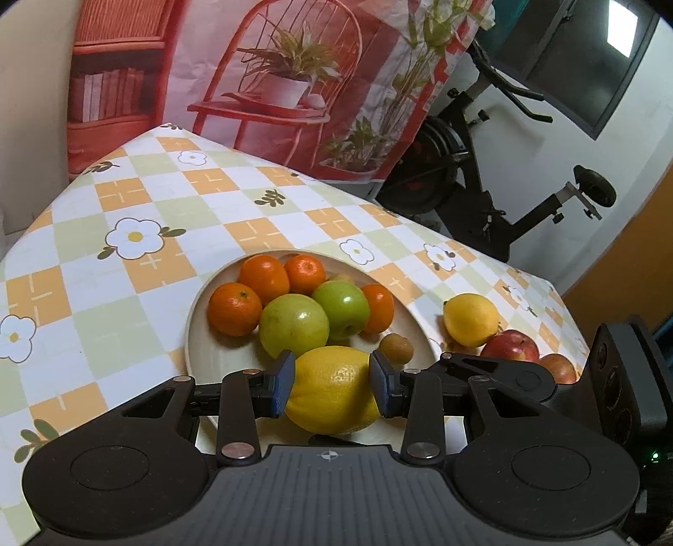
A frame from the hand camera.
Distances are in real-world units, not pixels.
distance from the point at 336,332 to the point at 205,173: 261 mm.
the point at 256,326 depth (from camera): 211 mm.
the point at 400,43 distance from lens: 757 mm.
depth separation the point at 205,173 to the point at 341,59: 358 mm.
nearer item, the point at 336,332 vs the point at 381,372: The point at 381,372.
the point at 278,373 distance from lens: 116 mm.
